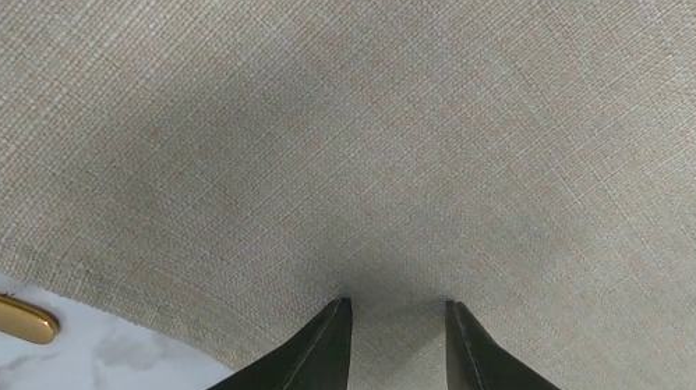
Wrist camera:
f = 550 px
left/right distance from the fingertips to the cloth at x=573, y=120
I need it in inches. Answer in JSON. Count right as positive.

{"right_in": 1.7}

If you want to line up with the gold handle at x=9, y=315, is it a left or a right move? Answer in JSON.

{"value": "left"}

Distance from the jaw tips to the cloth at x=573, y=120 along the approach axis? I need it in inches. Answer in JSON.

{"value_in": 1.0}

